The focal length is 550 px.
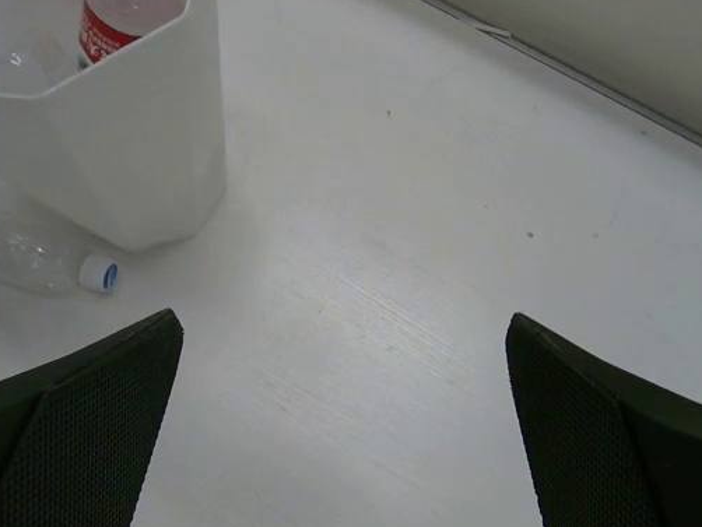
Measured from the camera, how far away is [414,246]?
0.564m

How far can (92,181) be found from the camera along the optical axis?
1.219 ft

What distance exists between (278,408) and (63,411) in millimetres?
420

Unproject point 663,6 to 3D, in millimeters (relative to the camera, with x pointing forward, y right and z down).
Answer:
(544, 319, -262)

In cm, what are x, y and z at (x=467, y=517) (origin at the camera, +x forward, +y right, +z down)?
(48.1, 10.4, 22.6)

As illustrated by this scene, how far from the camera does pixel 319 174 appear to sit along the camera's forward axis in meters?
0.584

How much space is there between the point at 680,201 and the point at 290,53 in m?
0.477

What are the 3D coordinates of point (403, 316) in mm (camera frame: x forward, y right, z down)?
(538, 52, 52)

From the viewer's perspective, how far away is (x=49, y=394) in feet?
0.297

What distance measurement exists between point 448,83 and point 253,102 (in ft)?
0.739

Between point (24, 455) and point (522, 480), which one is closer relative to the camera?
point (24, 455)

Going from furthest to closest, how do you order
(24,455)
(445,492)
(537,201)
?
(537,201)
(445,492)
(24,455)

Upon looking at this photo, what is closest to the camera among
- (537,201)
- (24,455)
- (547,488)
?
(24,455)

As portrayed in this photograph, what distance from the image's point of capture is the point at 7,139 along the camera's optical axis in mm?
310

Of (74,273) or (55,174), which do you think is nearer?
(55,174)

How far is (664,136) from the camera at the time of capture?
636mm

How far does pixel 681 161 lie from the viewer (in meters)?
0.627

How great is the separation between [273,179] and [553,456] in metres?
0.499

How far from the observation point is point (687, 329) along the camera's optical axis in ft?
1.828

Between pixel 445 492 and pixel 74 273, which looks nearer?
pixel 445 492

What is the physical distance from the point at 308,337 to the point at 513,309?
0.208 metres

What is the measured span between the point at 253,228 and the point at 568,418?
0.481 meters

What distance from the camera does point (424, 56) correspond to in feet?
2.119
